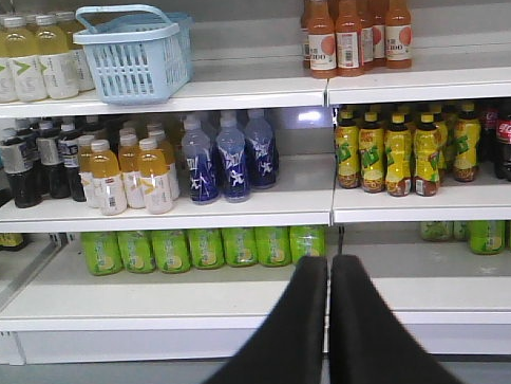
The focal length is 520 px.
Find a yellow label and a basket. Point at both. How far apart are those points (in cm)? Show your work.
Yellow label: at (468, 129), depth ≈ 115.9 cm
Basket: at (138, 58), depth ≈ 110.0 cm
Difference in the image plane ≈ 72.3 cm
Depth difference = 115.9 − 110.0 = 5.9 cm
Distance = √(difference in the image plane² + depth difference²) = √(72.3² + 5.9²) = 72.5 cm
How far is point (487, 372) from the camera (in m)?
1.236
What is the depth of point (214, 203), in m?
1.213
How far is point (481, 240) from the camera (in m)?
1.315
